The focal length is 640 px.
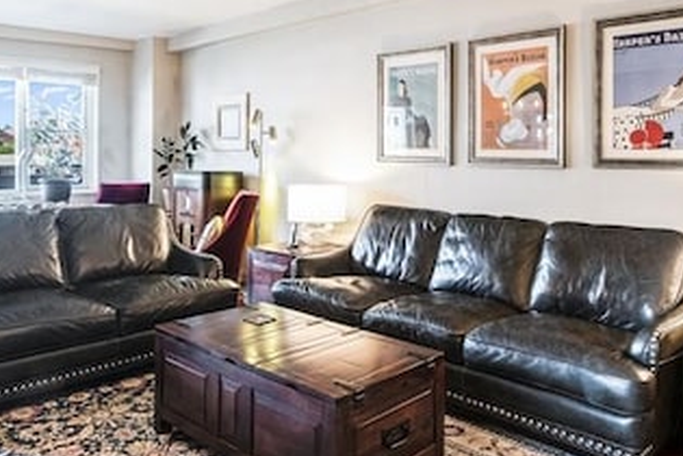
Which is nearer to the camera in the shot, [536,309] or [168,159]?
[536,309]

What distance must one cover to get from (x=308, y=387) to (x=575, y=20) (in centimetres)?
268

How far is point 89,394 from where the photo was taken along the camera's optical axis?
11.5 ft

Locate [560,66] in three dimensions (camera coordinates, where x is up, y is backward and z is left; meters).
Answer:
(0.96, -3.76, -1.29)

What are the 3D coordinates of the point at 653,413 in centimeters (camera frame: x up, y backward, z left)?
(-72, -267, -124)

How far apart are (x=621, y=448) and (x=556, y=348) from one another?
44 centimetres

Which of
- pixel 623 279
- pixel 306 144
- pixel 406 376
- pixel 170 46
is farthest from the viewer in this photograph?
pixel 170 46

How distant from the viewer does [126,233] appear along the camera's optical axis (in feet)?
14.5

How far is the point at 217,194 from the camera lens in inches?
238

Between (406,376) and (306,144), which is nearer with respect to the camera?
(406,376)

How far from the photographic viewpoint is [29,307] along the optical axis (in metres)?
3.44

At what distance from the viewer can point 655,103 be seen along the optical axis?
3.40 m

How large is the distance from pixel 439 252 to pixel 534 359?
1.31m

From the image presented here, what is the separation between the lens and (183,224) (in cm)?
632

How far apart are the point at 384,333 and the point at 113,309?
4.93 feet

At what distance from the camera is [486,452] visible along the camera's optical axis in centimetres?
296

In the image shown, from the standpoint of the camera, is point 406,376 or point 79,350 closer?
point 406,376

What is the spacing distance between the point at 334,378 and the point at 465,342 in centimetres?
96

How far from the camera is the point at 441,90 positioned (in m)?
4.42

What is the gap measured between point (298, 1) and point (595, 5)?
2555 millimetres

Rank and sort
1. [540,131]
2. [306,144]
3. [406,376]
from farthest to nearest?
[306,144]
[540,131]
[406,376]

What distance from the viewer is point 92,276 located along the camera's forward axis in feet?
13.7

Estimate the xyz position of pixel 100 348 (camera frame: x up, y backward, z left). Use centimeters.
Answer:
(-64, -354, 131)
